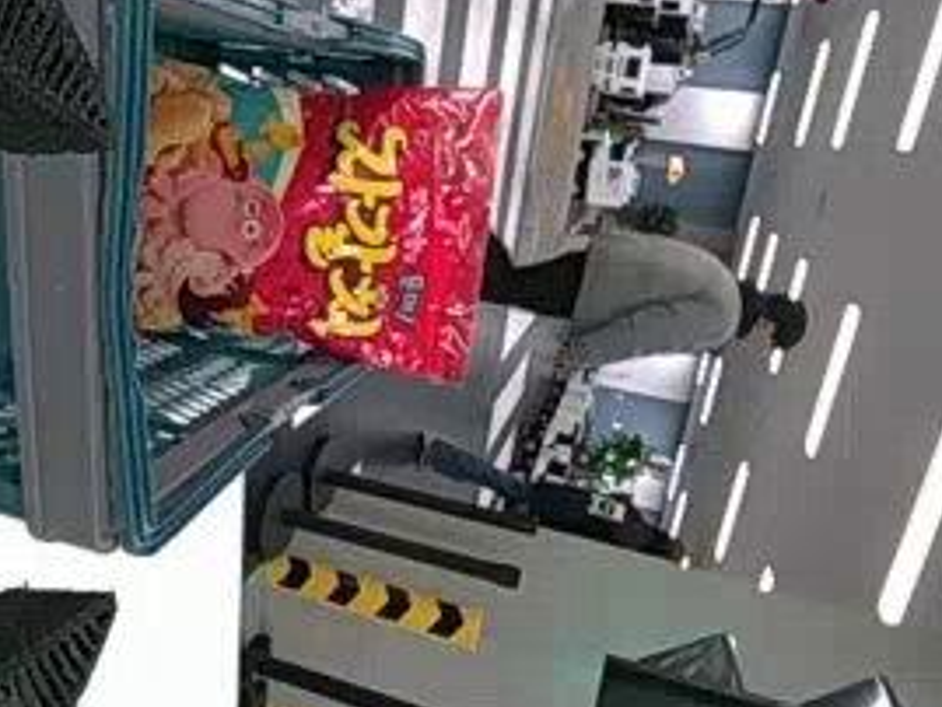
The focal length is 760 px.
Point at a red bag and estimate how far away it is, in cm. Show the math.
Position in the image: (320, 190)
Edges: (305, 340), (327, 96)
Size in the image = √((327 − 305)² + (340 − 96)²) = 245 px
Physical size ≈ 14.4 cm
Distance from the camera = focal length × physical size / size in the image = 760 × 14.4 / 245 = 44.7 cm
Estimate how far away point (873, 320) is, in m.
5.30
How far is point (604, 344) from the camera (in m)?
3.20
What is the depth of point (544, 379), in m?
11.37
